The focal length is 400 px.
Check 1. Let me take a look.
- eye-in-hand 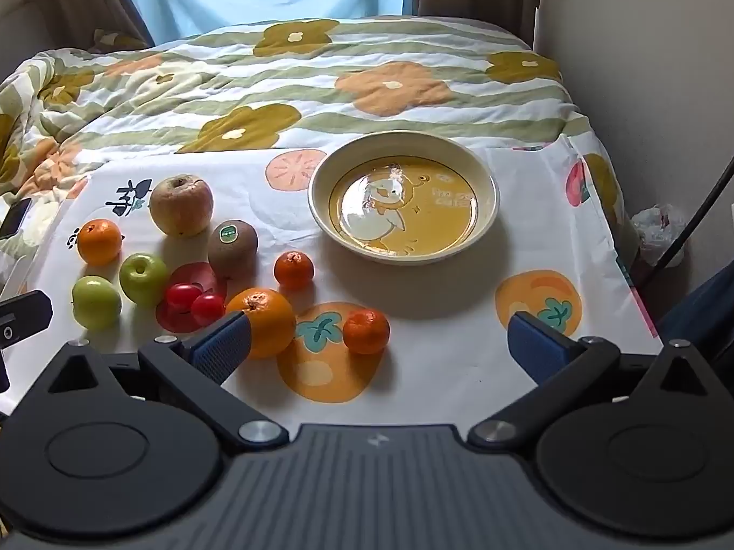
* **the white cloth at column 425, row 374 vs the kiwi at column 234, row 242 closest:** The white cloth
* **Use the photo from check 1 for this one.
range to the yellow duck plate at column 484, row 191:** 42.8 cm
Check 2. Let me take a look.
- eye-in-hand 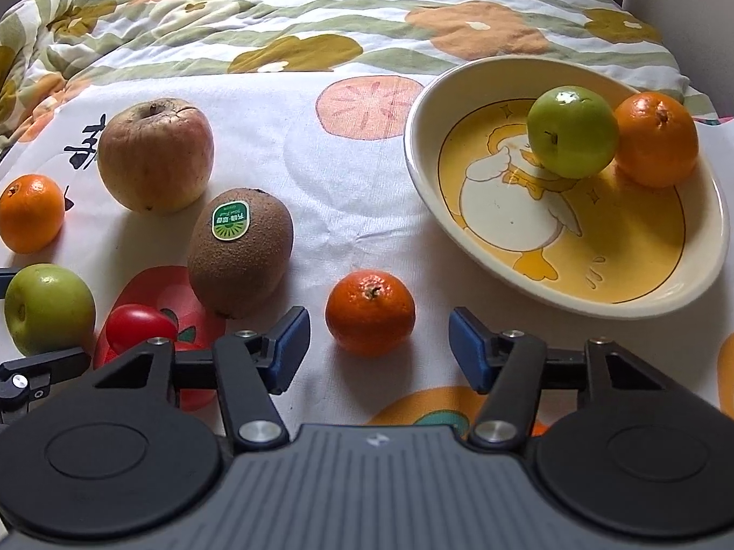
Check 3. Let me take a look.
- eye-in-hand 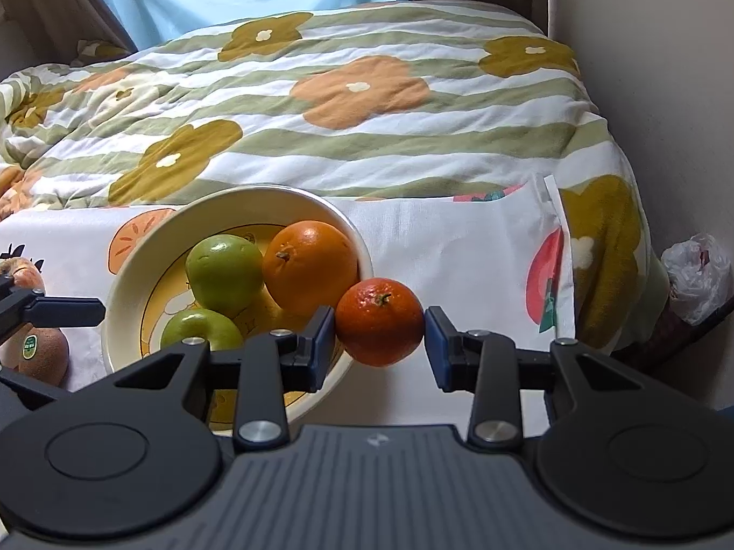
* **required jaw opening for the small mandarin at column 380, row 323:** 3.1 cm
